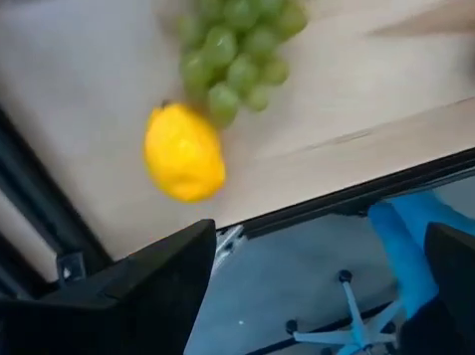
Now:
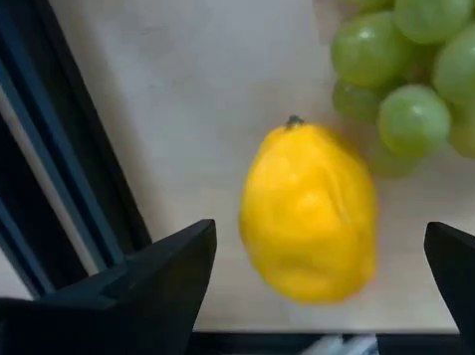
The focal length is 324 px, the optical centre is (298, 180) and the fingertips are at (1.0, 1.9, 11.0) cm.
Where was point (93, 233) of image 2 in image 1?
[30, 206]
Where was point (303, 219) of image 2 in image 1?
[183, 151]
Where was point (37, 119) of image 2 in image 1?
out of view
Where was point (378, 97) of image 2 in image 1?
[206, 88]
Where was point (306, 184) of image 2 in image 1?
[179, 136]
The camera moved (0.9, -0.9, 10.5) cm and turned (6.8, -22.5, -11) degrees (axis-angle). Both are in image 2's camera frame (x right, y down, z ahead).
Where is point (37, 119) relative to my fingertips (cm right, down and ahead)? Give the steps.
Same point in image 1: out of view, so can't triangulate
Depth by eye ≈ 14.3 cm
Right of the camera ≈ -11.7 cm
Down from the camera ≈ -2.7 cm
Offset = (right, down, depth) − fingertips = (-11.7, -2.7, 14.3) − (1.0, 1.9, 11.0) = (-12.7, -4.6, 3.3) cm
Between the fingers? no
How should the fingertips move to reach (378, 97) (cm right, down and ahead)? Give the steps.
Same point in image 1: (206, 88)
Lens distortion: small
With the camera's turn undone = (206, 88) rotated by (-6.8, 22.5, 11) degrees = (350, 127)
Disparity in y = 127 − 97 = 30 px
Pixels from centre = 127 − 180 = -53 px
Depth = (focal length × move down − pixels from centre × move ahead) / disparity = (324 × (-0.9) − (-53) × 10.5) / 30 = (-291.6 − (-556.5)) / 30 = 264.9 / 30 = 8.8 cm
Right of the camera = (x − centre x) × depth / focal length = (378 − 298) × 8.8 / 324 = 2.2 cm
Down from the camera = (y − centre y) × depth / focal length = (97 − 180) × 8.8 / 324 = -2.3 cm
Offset = (right, down, depth) − fingertips = (2.2, -2.3, 8.8) − (1.0, 1.9, 11.0) = (1.2, -4.2, -2.2) cm
Between the fingers? no
